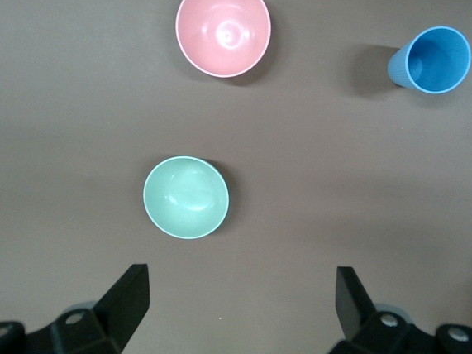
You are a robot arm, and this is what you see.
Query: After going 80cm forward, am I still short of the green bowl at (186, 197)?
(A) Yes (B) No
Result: (B)
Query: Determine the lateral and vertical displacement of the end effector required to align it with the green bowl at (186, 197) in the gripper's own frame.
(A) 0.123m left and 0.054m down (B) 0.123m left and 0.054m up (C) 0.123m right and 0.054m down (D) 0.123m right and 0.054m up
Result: (A)
